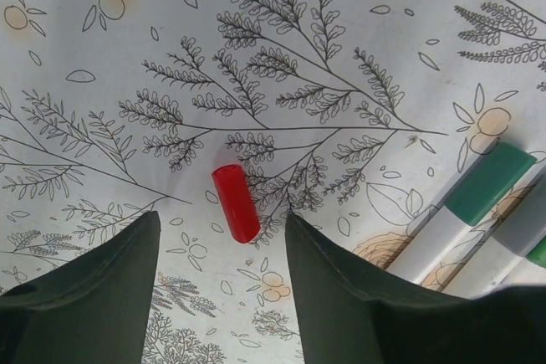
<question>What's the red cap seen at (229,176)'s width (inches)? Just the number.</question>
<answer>0.5</answer>
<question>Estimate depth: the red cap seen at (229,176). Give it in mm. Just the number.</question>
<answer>141</answer>
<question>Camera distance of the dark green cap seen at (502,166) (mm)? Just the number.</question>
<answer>124</answer>
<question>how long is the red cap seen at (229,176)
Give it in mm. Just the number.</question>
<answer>33</answer>
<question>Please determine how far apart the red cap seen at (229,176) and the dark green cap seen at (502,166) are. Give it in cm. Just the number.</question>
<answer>9.7</answer>
